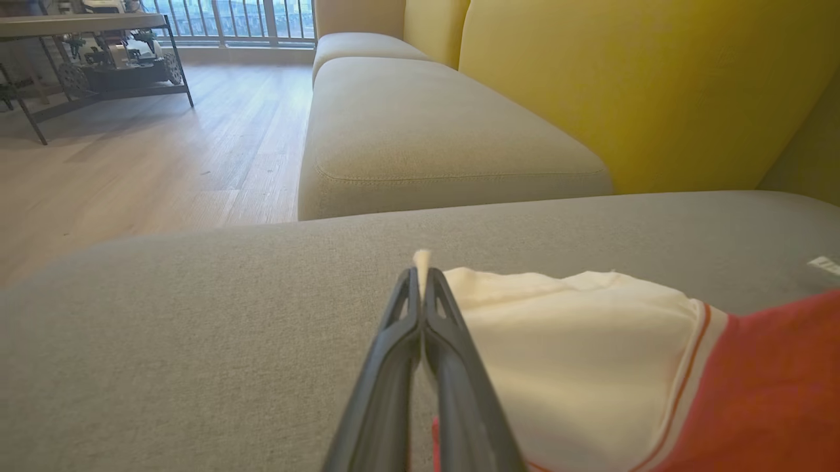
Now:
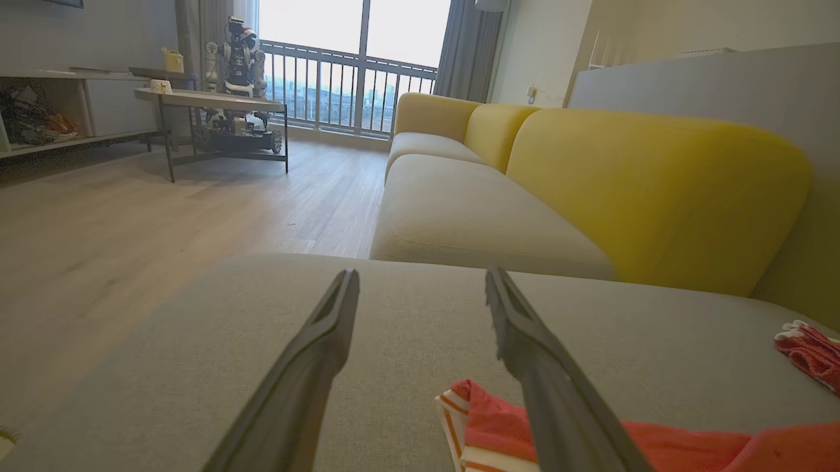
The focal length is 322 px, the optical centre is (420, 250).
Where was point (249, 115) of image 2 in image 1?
[130, 40]
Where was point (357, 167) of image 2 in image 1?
[281, 87]
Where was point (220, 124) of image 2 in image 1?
[95, 59]
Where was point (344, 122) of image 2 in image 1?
[255, 32]
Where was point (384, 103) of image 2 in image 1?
[300, 2]
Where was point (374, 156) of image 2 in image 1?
[300, 70]
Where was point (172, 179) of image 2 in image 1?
[43, 141]
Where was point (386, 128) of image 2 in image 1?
[308, 34]
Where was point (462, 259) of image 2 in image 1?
[422, 194]
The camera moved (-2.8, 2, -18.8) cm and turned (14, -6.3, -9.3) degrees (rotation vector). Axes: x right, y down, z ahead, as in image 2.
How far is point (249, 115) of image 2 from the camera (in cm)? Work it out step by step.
In image 1: (130, 40)
Lens distortion: too large to triangulate
Depth by eye ≈ 280.3 cm
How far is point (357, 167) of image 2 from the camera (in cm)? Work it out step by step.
In image 1: (281, 87)
Lens distortion: small
With the camera's turn undone = (281, 87) rotated by (-14, 6.3, 9.3) degrees = (350, 165)
Parallax in x = 350 - 357 = -7 px, too small to triangulate
Depth by eye ≈ 274.8 cm
